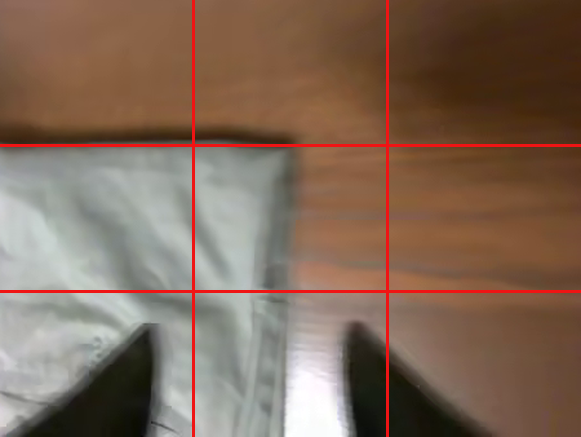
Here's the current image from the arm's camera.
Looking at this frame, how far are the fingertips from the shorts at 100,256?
18.3 centimetres.
